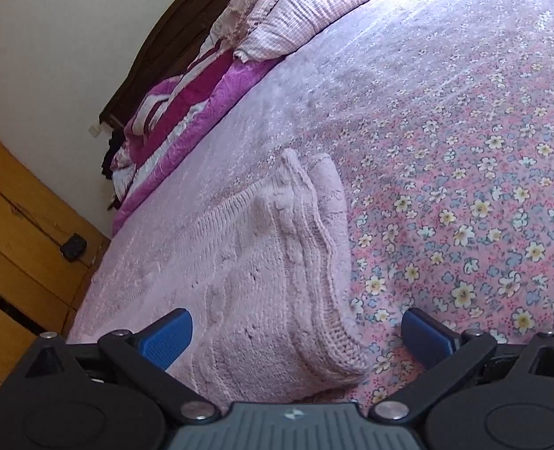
| greater camera distance (the point at (544, 100), the point at (498, 112)) | point at (498, 112) |
| depth to the sweater near (278, 294) (centimetres) | 17.9 |
| nearer to lens (the point at (386, 19) / the point at (99, 61)) | point at (386, 19) |
| the point at (546, 133) depth estimate (centimetres) | 12.8 |
